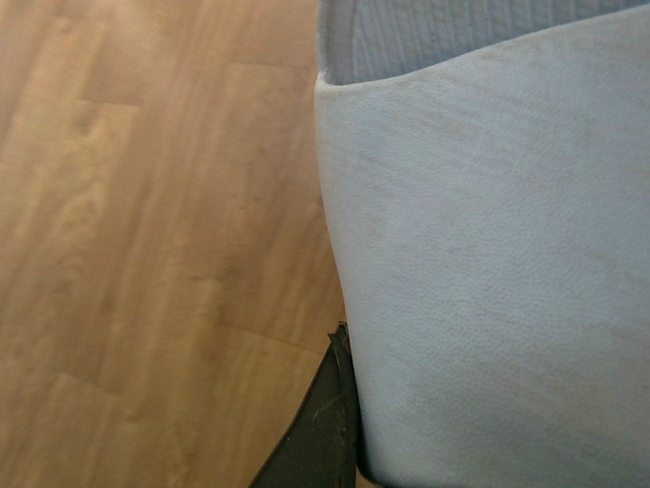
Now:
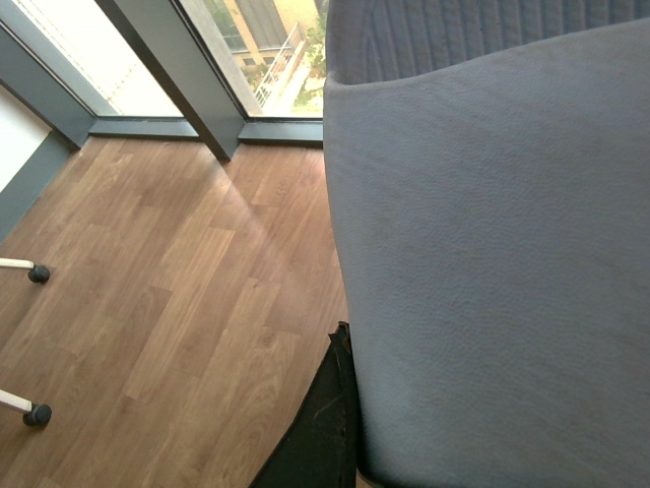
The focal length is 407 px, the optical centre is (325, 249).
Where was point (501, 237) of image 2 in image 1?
moved
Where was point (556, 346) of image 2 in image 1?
moved
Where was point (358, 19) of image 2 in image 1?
moved
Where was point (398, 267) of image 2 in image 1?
moved
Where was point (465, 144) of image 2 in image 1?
moved
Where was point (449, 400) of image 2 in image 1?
moved
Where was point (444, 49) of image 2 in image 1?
moved
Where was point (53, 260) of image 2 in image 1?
out of view
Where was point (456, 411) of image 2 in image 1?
moved
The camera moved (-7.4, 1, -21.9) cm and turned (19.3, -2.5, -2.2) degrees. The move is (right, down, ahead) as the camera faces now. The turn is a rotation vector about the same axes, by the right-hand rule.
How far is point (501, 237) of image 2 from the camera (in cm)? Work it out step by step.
Same point in image 1: it moved, so can't triangulate
Depth ≈ 6.7 cm
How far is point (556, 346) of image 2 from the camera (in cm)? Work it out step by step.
Same point in image 1: it moved, so can't triangulate
Depth ≈ 6.4 cm
